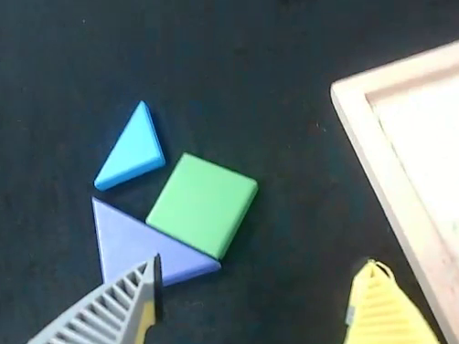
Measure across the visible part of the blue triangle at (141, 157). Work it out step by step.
True size: about 2.3 cm
Edges: (116, 143), (160, 168)
Apparent size = sqrt((160 - 116)^2 + (168 - 143)^2) = 51 px
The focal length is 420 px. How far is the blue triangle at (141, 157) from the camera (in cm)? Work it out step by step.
Depth = focal length * true size / apparent size = 420 * 2.3 / 51 = 18.9 cm
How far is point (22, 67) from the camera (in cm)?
23.8
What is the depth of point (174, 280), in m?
0.158
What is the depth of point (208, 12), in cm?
21.4
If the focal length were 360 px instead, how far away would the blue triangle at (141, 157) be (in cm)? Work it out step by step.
Depth = focal length * true size / apparent size = 360 * 2.3 / 51 = 16.2 cm
